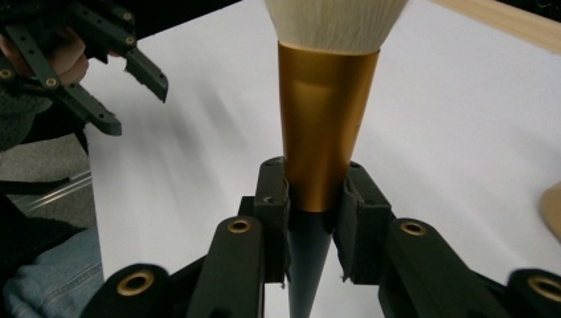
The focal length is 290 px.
brush pixel = (327,111)
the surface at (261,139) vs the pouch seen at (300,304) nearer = No pouch in this image
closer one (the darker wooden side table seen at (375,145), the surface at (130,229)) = No darker wooden side table in this image
